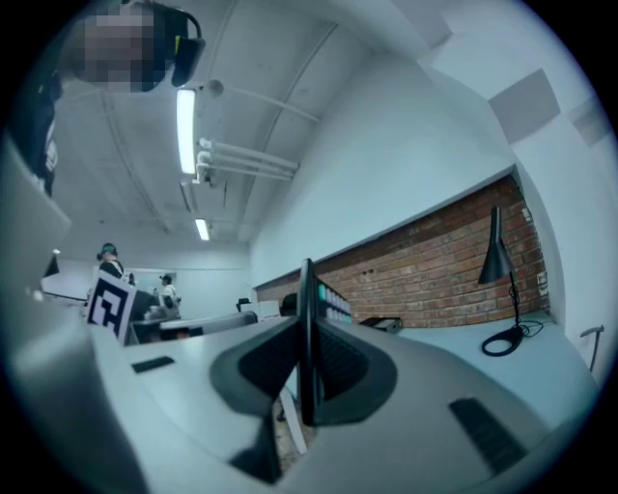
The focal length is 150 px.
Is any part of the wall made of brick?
Yes, part of it is brick.
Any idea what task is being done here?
No clear task is visible; the gripper isn't obviously holding anything, and it's in a room with tables and people.
What's the camera's distance to the surface at (x=261, y=257), in m?
3.33 m
Say which is more distant from the camera: the surface at (x=431, y=198) or the point at (x=307, y=309).
the surface at (x=431, y=198)
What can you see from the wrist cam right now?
A black desk lamp, a brick wall section, light-colored tables, a black-and-white marker board, ceiling lights and a few people.
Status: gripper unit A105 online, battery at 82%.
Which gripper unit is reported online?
Gripper unit A105 is reported online.
